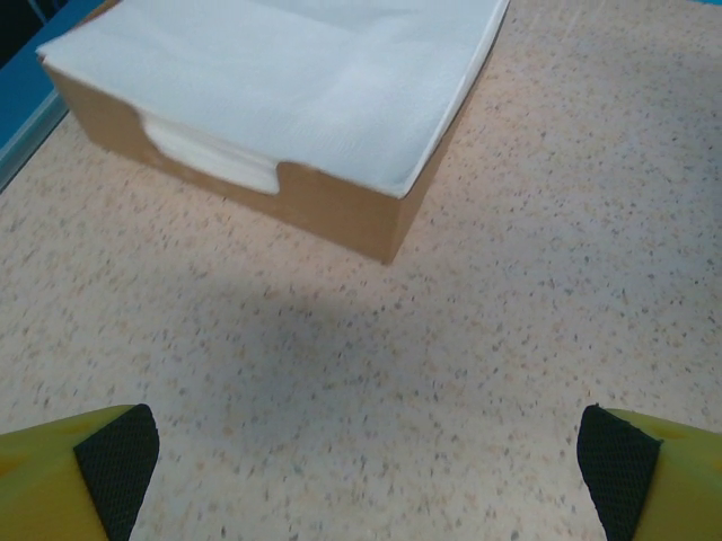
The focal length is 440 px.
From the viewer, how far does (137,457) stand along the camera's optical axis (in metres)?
0.09

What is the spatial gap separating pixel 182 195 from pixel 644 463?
0.25 m

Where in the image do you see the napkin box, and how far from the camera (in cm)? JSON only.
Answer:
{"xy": [282, 103], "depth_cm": 21.4}

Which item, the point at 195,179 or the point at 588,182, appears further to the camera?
the point at 588,182

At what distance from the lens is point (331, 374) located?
0.692 feet

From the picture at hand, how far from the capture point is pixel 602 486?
0.09 meters

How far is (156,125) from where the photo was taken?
225 millimetres

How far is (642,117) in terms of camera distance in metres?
0.31

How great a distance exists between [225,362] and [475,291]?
0.13m

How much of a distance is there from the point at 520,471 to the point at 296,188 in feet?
0.55

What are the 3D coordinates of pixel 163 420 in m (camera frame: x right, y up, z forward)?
(-0.090, -0.069, 0.198)

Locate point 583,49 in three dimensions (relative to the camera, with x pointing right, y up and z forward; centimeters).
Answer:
(17.6, 17.5, 34.3)

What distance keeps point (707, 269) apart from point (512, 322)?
124 millimetres

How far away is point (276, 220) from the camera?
0.25 m

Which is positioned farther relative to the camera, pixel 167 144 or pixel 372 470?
pixel 167 144

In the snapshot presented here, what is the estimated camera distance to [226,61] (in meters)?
0.23

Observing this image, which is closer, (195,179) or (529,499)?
(529,499)

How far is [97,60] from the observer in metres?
0.22
